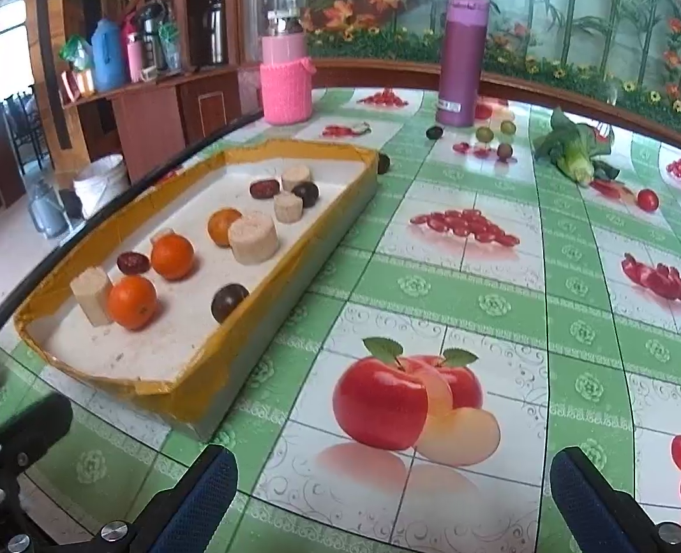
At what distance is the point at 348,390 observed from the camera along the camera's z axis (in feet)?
0.669

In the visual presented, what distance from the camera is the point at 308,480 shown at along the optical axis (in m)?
0.165

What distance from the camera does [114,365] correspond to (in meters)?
0.219

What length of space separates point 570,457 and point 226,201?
0.365 metres

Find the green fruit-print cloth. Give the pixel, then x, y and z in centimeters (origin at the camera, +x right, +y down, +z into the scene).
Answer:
(579, 333), at (16.3, 3.5, 23.1)

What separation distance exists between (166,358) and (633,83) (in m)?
1.576

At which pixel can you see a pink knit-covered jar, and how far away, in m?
[286, 81], 0.533 m

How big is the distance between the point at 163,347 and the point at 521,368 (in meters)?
0.222

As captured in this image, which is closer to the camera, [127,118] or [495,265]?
[495,265]

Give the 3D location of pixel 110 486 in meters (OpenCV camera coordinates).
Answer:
(-0.127, 0.103, 0.160)

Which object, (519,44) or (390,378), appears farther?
(519,44)

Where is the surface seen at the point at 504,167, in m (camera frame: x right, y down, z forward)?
(0.198, -0.142, 0.446)

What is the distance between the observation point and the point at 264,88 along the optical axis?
552 mm

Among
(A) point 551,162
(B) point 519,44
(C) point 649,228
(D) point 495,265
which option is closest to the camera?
(D) point 495,265

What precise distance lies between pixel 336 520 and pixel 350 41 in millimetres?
1481

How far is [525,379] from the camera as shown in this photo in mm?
203

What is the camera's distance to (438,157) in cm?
45.8

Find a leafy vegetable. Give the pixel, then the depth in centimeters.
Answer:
[576, 151], 42.1 centimeters

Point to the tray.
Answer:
(189, 384)

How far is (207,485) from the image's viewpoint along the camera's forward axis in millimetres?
85

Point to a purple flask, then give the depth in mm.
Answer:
(462,62), 509 mm

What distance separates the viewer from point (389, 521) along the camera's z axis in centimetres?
14.7
